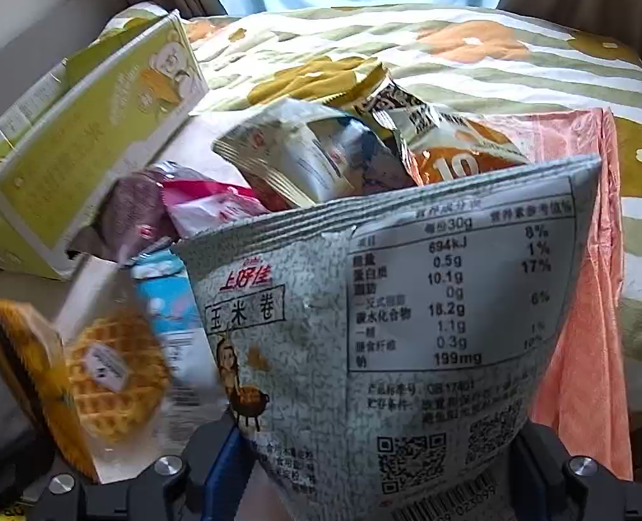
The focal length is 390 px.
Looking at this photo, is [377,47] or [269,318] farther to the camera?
[377,47]

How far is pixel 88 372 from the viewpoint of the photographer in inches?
8.55

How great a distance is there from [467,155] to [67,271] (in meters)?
0.332

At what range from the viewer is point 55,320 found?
0.959 feet

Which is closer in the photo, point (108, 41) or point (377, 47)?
point (108, 41)

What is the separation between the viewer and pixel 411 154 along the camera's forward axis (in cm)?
21.9

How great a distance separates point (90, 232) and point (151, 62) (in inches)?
8.09

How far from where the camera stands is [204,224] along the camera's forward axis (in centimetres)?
23.8

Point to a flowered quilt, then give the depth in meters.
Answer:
[500,45], 0.798 meters

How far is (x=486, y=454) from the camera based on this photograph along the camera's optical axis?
0.074m

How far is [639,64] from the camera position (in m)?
0.685

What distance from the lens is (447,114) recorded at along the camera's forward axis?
22.8 centimetres

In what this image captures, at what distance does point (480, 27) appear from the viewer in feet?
2.821

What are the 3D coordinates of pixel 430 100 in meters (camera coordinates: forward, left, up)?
(0.671, -0.195, 0.304)

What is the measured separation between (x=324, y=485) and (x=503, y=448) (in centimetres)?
4.2

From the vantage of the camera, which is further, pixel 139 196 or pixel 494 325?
pixel 139 196

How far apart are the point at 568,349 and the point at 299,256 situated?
0.141m

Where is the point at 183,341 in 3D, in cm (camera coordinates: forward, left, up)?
(15.9, 6.0, -3.3)

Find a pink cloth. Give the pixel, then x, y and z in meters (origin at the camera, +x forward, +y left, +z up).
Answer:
(583, 351), at (0.139, -0.113, -0.038)

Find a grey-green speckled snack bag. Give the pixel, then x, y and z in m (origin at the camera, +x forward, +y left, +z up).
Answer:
(404, 338), at (0.071, -0.015, -0.015)
